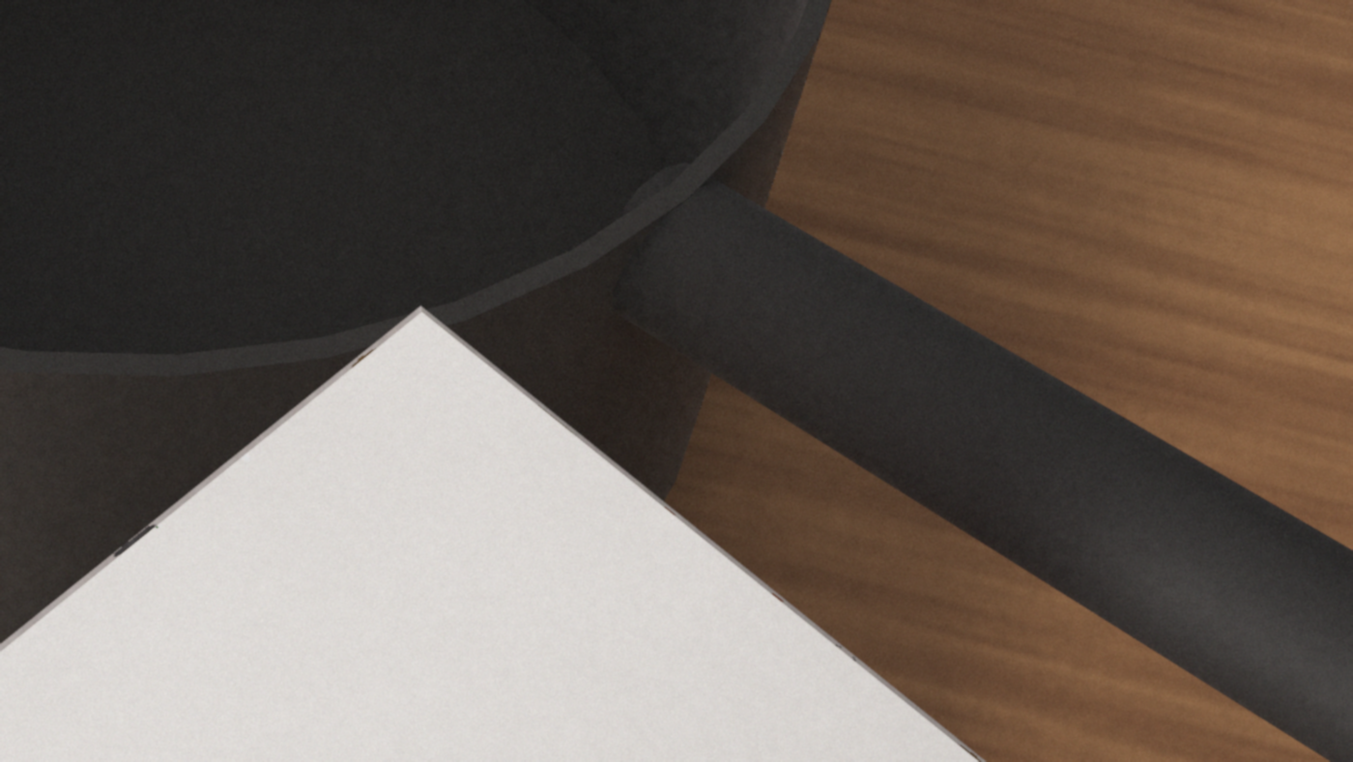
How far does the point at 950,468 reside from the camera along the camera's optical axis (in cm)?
27.6

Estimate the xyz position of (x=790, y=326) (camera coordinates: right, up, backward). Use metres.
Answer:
(0.014, 0.007, -0.286)

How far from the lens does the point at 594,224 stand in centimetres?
43.5

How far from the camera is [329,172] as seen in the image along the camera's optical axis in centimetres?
43.3

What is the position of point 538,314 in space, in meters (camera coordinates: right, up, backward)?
(-0.017, 0.008, -0.292)

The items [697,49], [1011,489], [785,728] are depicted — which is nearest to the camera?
[785,728]

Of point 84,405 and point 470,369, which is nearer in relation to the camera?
point 470,369

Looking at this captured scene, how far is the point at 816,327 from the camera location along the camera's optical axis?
285 mm

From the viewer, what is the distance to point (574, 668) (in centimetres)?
15.4

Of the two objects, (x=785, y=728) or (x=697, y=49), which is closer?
(x=785, y=728)

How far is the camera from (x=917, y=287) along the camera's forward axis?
1.452 ft

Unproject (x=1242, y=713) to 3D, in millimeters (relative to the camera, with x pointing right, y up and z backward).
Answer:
(96, -57, -400)

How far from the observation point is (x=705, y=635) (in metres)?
0.157

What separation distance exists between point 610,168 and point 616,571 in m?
0.289

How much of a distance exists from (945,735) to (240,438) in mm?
150

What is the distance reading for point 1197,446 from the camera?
0.431 metres

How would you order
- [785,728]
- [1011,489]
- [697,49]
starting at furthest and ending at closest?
1. [697,49]
2. [1011,489]
3. [785,728]

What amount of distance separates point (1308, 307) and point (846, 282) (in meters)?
0.194

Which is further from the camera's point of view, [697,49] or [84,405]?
[697,49]

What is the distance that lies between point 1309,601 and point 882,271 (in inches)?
7.67

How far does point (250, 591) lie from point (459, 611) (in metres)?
0.014

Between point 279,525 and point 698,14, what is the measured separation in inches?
10.58

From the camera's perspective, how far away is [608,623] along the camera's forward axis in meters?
0.156
